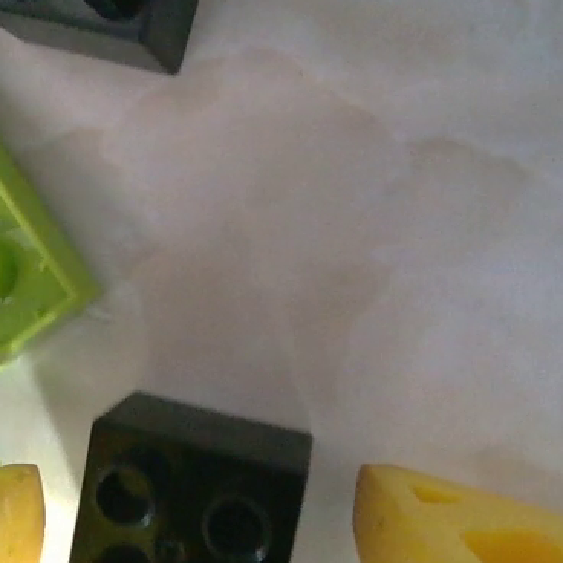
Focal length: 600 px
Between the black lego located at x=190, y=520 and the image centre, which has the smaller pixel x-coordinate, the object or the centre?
The object.
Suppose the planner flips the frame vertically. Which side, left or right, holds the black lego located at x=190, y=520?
Left.
